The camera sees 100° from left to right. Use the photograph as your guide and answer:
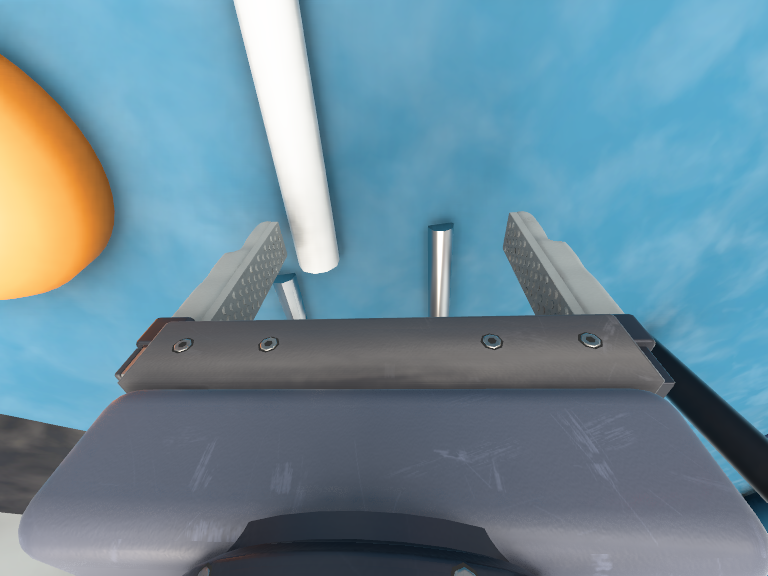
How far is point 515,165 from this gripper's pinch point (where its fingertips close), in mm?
83

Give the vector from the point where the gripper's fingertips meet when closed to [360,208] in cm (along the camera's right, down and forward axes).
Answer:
(-1.7, -1.9, 2.2)

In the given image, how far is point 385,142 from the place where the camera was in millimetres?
165

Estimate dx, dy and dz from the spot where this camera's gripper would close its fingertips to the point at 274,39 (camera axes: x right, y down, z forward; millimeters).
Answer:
(-45, -67, -40)

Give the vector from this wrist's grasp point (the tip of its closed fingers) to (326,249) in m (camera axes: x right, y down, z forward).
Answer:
(-0.036, 0.005, 0.017)

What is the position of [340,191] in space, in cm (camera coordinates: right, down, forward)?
(-2.4, -5.3, 17.7)

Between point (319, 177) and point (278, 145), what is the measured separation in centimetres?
2.3

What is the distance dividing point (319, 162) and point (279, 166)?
0.019 m

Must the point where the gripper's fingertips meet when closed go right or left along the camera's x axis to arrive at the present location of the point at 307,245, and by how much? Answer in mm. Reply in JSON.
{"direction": "left", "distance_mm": 45}

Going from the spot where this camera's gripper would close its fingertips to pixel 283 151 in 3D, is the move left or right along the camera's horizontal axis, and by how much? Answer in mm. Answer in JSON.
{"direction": "left", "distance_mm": 49}

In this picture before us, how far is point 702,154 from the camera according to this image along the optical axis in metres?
0.190

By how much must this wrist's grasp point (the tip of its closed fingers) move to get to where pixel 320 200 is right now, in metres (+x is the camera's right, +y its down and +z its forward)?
(-0.036, -0.018, 0.002)

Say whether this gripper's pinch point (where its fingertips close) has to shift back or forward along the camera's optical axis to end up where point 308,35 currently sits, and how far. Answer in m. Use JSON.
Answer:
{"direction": "back", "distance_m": 0.026}

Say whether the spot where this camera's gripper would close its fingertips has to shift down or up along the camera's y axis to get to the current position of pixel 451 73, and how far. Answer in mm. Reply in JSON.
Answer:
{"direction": "up", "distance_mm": 73}

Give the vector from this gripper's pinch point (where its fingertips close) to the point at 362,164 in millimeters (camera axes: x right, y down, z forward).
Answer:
(-15, -38, 8)

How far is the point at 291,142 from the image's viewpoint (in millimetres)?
143

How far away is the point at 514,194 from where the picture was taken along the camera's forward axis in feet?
0.625

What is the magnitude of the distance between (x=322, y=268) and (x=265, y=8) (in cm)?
11.3

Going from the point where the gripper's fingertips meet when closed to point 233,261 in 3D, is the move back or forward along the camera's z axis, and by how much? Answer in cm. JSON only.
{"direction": "back", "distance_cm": 3.3}

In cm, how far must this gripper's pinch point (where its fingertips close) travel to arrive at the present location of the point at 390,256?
4.4
